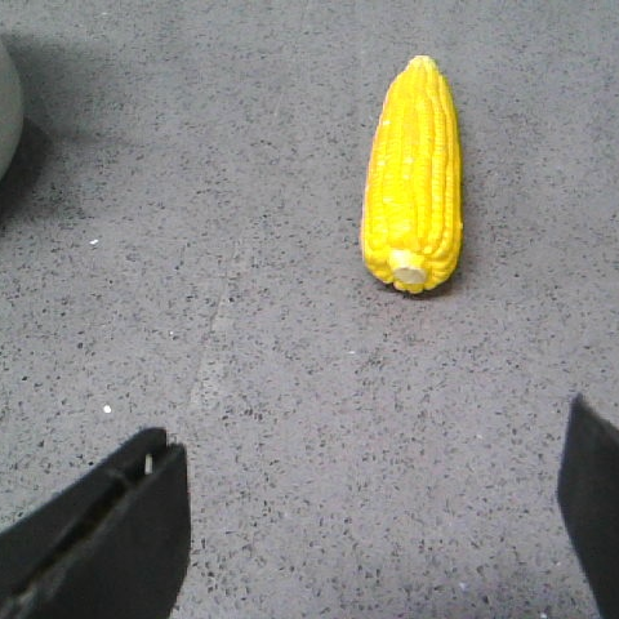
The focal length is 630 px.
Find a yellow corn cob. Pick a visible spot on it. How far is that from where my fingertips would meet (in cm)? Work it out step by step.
Where the fingertips would meet: at (374, 468), depth ≈ 11.7 cm
Yellow corn cob: at (412, 222), depth ≈ 30.3 cm
Forward = object depth − fingertip depth = 30.3 − 11.7 = 18.6 cm
Right of the fingertips ≈ 2.3 cm
Down from the fingertips ≈ -6.6 cm
Total distance = √(forward² + right² + down²) = √(18.6² + 2.3² + (-6.6)²) = 19.9 cm
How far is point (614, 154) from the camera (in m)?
0.397
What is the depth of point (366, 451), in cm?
28.3
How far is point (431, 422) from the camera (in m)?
0.291
